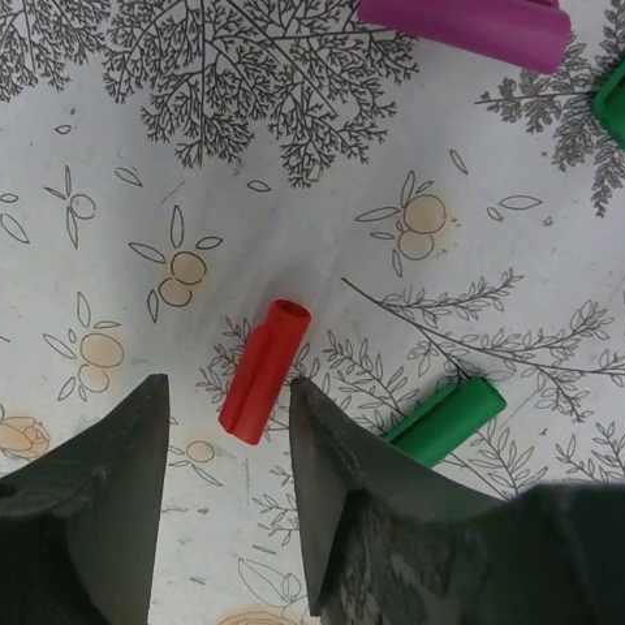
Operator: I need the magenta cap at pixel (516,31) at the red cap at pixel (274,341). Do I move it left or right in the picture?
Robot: left
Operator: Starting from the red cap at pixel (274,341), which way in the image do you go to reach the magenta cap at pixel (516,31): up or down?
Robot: up
